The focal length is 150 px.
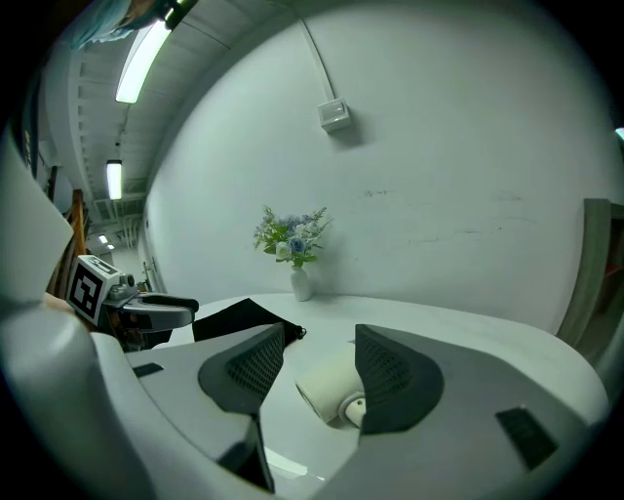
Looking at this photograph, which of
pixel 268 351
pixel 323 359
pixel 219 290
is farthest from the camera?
pixel 219 290

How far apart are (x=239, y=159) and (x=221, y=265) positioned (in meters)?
0.599

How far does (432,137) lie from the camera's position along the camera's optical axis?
28.8 cm

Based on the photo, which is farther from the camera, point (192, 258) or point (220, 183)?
point (192, 258)

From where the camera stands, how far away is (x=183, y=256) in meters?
1.131

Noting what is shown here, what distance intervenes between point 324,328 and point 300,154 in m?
0.556

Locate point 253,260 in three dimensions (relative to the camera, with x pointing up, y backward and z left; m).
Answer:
(-0.043, -0.669, 0.286)

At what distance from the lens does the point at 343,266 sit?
48.4 cm

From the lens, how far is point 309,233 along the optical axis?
41.8 centimetres

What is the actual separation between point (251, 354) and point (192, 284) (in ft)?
5.132

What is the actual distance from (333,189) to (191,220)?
1.108 m

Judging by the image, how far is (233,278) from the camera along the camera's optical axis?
777mm

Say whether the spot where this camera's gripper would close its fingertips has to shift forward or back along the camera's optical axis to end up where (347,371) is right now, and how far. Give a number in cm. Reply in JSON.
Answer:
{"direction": "forward", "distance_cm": 5.1}

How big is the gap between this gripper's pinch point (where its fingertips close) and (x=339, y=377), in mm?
120

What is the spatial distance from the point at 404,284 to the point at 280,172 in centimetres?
58.1

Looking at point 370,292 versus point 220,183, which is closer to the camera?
point 370,292

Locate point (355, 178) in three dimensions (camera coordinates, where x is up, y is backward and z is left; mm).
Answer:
(221, -412, -126)

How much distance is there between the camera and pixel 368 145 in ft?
1.226

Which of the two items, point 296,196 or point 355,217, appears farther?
point 296,196

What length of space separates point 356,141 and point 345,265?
0.397 meters

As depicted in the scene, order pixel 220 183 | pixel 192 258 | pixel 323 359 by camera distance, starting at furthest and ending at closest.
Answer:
pixel 192 258, pixel 220 183, pixel 323 359

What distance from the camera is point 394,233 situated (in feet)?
1.302

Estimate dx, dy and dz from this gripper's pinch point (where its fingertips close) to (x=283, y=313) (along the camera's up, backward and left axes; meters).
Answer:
(-0.150, -0.346, 0.091)

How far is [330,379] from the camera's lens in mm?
150

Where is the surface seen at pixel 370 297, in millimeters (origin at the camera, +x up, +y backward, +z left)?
(-153, -462, -187)

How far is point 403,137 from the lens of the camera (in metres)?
0.326

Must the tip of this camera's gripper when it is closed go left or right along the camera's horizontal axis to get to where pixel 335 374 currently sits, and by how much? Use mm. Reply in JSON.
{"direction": "right", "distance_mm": 35}
